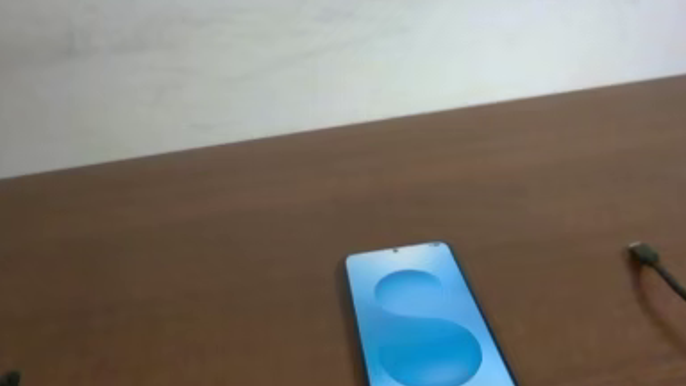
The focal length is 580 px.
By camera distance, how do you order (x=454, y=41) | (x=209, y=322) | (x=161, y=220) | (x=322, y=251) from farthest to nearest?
1. (x=454, y=41)
2. (x=161, y=220)
3. (x=322, y=251)
4. (x=209, y=322)

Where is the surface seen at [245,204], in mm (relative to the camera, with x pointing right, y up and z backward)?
(-86, -10, -505)

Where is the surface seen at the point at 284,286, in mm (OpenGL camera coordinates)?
(-41, -65, -398)

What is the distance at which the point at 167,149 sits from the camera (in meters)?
0.616

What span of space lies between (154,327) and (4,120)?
34.4 cm

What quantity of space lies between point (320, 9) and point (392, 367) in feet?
1.243

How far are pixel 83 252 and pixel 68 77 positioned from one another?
205 millimetres

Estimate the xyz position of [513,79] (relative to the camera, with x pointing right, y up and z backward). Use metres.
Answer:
(0.181, 0.121, -0.641)

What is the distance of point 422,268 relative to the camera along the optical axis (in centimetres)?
39.1

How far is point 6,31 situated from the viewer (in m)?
0.536

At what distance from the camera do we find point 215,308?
384mm

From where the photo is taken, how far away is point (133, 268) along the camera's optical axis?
43.3cm

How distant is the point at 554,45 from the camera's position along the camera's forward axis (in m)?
0.630

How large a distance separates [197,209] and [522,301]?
0.280 meters

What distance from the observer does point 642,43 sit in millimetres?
645

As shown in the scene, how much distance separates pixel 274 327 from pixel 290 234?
0.105 m

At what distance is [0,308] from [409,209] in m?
0.320

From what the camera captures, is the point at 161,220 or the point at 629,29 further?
the point at 629,29

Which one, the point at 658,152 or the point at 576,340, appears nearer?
the point at 576,340

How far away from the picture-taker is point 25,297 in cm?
41.2

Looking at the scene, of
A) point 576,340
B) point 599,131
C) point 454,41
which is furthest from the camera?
point 454,41

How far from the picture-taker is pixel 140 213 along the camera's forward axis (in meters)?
0.508
